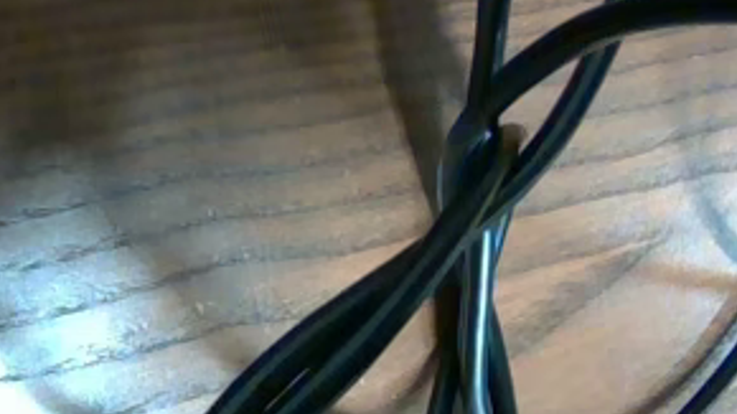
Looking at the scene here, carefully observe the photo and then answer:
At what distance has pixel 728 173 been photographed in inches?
7.89

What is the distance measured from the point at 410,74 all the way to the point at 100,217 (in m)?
0.058

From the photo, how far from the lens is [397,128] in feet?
0.478

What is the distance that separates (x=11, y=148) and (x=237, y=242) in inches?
1.57

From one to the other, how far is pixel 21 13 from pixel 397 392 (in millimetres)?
100

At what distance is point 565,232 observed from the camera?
177 mm

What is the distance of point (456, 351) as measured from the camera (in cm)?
16.7

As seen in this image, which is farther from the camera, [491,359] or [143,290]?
[491,359]

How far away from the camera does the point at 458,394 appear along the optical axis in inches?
6.69

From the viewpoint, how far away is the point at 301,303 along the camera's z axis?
146mm

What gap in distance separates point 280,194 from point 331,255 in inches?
0.63

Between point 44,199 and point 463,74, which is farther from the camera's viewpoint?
point 463,74

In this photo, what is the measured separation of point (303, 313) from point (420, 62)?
0.048m

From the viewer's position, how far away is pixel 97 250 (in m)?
0.122

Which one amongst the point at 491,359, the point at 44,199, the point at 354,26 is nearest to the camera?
the point at 44,199

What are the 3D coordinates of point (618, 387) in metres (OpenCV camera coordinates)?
(0.057, 0.042, 0.202)

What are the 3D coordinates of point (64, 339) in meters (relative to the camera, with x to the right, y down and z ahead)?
(-0.047, 0.020, 0.123)

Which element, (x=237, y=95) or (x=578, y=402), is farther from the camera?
(x=578, y=402)

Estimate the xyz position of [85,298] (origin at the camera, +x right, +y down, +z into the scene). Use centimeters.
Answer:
(-4.4, 1.4, 12.3)

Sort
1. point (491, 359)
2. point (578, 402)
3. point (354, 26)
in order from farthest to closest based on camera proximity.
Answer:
point (578, 402) → point (491, 359) → point (354, 26)

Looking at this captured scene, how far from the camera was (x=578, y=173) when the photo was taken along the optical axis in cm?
17.4

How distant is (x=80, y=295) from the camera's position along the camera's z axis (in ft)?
0.402

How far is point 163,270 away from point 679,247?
0.124 m
